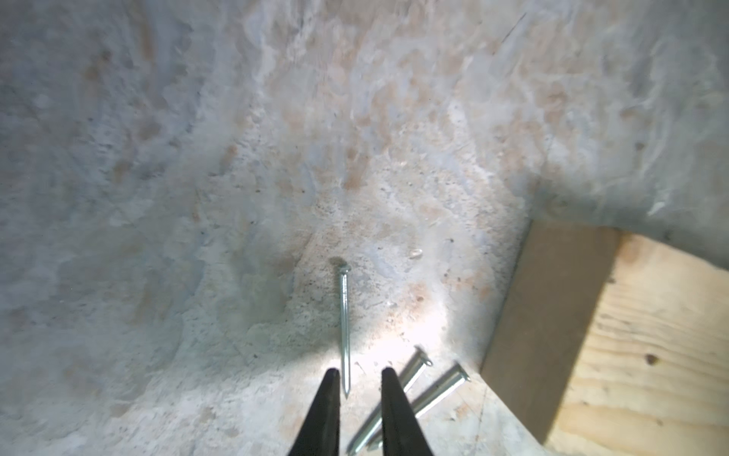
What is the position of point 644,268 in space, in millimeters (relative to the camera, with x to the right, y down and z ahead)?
(99, 12, 89)

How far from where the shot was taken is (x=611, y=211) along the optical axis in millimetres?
130

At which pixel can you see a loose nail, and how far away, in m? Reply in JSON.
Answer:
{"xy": [344, 323], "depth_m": 0.116}

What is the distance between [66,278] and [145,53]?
8.6 cm

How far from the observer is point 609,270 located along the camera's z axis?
0.286ft

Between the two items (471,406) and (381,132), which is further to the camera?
(471,406)

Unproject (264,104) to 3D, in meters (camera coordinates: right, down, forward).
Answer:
(-0.038, -0.047, 0.101)

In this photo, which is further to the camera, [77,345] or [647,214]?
[647,214]

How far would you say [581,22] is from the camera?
116mm

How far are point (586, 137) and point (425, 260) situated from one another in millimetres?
97

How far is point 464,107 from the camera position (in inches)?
4.44

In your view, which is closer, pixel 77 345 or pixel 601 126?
pixel 77 345

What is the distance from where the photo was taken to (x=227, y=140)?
101 millimetres

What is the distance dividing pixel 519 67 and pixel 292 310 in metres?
0.143

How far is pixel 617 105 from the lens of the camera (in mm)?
124

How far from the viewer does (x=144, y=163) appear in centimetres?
9.8

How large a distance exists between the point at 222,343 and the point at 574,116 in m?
0.188

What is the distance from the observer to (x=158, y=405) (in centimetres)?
10.9

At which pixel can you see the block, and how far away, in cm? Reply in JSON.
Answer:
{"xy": [631, 336], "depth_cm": 9.1}
